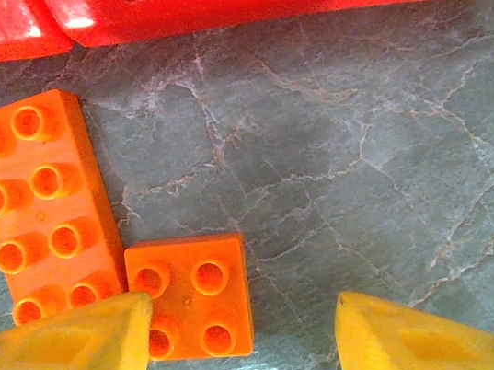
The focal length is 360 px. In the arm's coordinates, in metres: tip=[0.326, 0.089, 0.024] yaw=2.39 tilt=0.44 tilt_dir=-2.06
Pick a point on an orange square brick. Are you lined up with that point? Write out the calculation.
Orange square brick: at (194, 292)
Going straight down, the gripper lands at: (246, 305)
Offset right in the picture: about -0.015 m
Offset up in the picture: about 0.003 m
Picture right, in the arm's axes = (cos(yaw), sin(yaw)) = (cos(2.39), sin(2.39)) = (-0.731, 0.683)
Picture up, in the arm's axes = (-sin(yaw), cos(yaw)) = (-0.683, -0.731)
Move = offset right * picture right + offset up * picture up = -0.015 * (-0.731, 0.683) + 0.003 * (-0.683, -0.731) = (0.009, -0.012) m
Target = tip + move = (0.326, 0.089) + (0.009, -0.012) = (0.335, 0.077) m
Distance to move = sqrt(0.009^2 + (-0.012)^2) = 0.015 m
Lined up (within 0.02 m)? 0.015 < 0.02, so yes
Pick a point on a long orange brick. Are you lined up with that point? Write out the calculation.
Long orange brick: at (38, 204)
Going straight down, the gripper lands at: (246, 305)
Offset right in the picture: about -0.058 m
Offset up in the picture: about 0.027 m
Picture right, in the arm's axes = (cos(yaw), sin(yaw)) = (cos(2.39), sin(2.39)) = (-0.731, 0.683)
Picture up, in the arm's axes = (-sin(yaw), cos(yaw)) = (-0.683, -0.731)
Move = offset right * picture right + offset up * picture up = -0.058 * (-0.731, 0.683) + 0.027 * (-0.683, -0.731) = (0.024, -0.059) m
Target = tip + move = (0.326, 0.089) + (0.024, -0.059) = (0.350, 0.030) m
Distance to move = sqrt(0.024^2 + (-0.059)^2) = 0.064 m
Lined up (within 0.02 m)? 0.064 >= 0.02, so no
